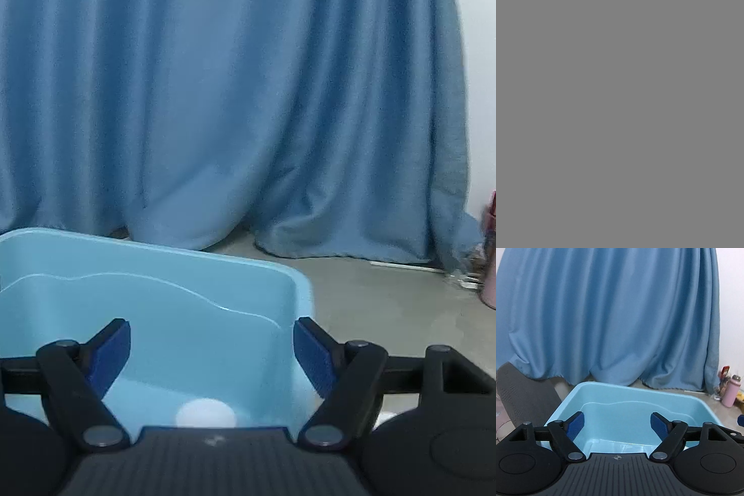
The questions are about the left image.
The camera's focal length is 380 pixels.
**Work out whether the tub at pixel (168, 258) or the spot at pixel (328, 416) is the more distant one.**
the tub at pixel (168, 258)

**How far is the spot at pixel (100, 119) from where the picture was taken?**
approx. 75.9 centimeters

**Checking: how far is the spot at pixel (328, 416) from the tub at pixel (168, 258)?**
approx. 29.5 centimeters

